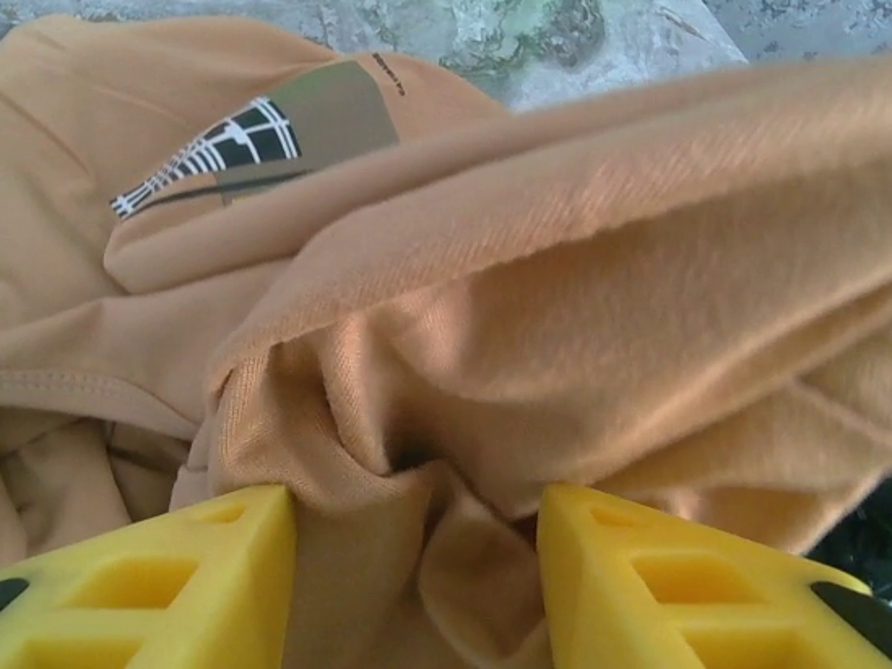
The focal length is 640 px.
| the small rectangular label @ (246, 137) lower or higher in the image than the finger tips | higher |
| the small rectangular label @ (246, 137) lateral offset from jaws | 63mm to the left |
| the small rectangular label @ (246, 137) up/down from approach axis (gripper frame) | 18mm up |
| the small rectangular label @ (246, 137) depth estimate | 234mm |
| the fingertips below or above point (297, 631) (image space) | above |
